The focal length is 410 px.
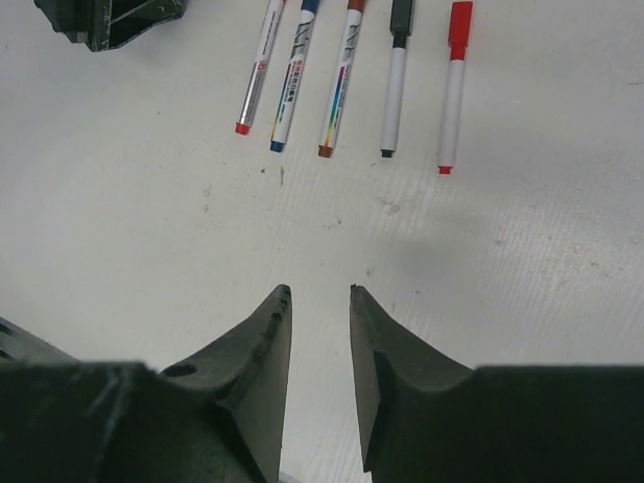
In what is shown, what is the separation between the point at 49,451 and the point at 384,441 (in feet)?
0.174

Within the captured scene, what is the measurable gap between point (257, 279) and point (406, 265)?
11.9 cm

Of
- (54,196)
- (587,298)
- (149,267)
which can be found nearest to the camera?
(587,298)

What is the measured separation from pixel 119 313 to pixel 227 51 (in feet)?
0.825

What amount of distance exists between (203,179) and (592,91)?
0.278 meters

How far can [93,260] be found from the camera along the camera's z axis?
382 millimetres

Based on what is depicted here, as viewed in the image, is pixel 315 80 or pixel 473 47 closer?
pixel 473 47

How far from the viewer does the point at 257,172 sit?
317 mm

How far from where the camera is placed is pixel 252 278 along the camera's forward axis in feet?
1.072

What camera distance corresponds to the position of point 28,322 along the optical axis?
0.421m

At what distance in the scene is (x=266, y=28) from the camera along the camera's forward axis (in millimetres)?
293

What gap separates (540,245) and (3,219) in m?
0.496

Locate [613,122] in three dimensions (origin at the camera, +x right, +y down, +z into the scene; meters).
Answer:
(0.172, -0.070, 0.236)

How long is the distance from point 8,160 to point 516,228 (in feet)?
1.544

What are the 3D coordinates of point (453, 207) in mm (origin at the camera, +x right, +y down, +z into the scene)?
(88, -23, 270)

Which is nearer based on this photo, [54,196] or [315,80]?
[315,80]

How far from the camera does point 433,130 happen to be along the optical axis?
0.270 meters

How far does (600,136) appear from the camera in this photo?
23.9 centimetres

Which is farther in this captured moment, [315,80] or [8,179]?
[8,179]

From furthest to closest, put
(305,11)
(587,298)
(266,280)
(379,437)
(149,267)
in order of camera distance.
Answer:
(149,267) > (266,280) > (305,11) > (587,298) > (379,437)

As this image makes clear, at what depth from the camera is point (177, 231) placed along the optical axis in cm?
34.6

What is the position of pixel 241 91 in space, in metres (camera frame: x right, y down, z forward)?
(-0.062, -0.116, 0.315)

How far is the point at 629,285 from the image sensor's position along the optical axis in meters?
0.240
